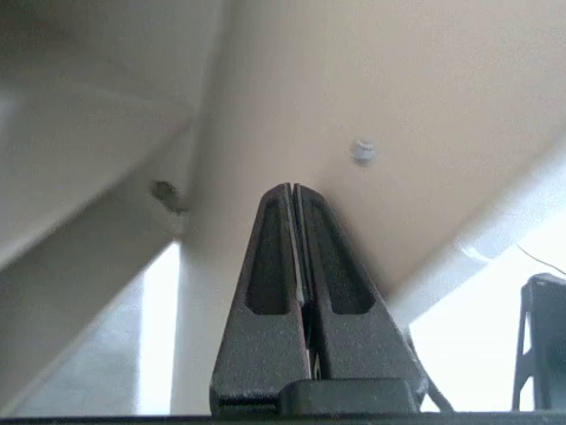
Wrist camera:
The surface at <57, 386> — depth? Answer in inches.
23.0 in
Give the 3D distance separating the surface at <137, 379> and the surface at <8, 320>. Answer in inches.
9.4 in
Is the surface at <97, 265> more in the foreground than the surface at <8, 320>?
no
